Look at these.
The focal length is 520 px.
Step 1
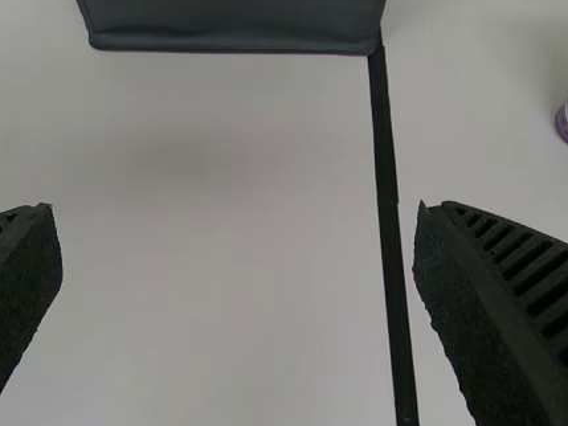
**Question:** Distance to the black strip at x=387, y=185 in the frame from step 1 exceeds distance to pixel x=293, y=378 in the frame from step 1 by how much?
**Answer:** 6.6 centimeters

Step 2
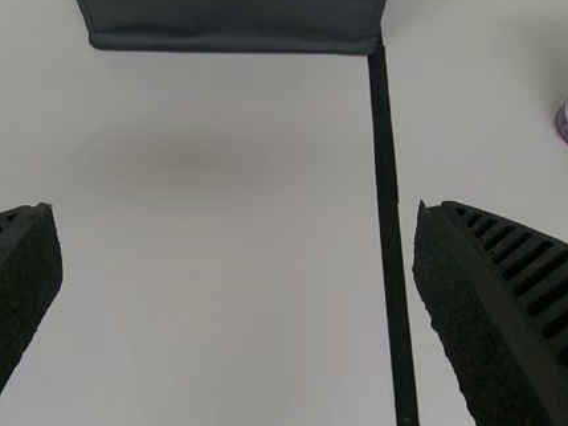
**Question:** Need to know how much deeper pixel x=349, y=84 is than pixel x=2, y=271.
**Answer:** 43.1 centimeters

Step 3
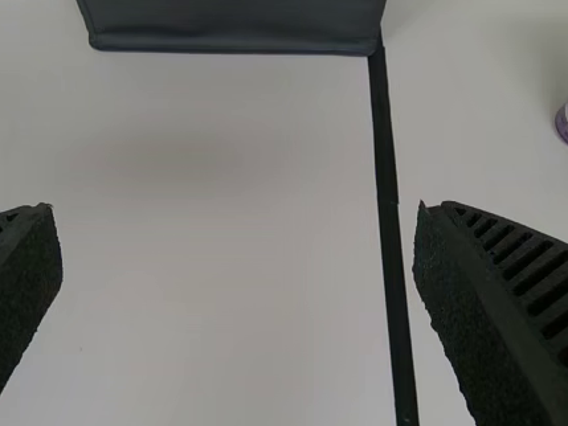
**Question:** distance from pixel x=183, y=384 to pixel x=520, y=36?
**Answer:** 48.6 centimeters

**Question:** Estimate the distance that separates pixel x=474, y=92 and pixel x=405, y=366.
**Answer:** 28.2 centimeters

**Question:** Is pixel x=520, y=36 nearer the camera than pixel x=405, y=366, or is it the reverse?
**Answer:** pixel x=405, y=366

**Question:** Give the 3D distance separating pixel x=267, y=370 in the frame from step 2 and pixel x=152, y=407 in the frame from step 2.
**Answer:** 9.2 centimeters

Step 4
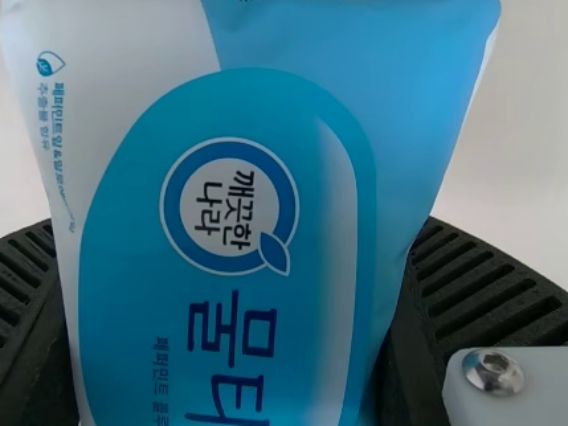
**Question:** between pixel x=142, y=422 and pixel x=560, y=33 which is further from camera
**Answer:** pixel x=560, y=33

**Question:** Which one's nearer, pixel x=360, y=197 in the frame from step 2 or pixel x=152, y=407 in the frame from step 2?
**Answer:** pixel x=152, y=407 in the frame from step 2

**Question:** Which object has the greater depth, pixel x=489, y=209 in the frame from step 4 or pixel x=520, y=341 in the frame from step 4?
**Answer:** pixel x=489, y=209 in the frame from step 4

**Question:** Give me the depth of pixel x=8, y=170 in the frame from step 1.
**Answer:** 47.2 centimeters

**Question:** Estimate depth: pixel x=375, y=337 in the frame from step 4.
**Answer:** 8.1 centimeters

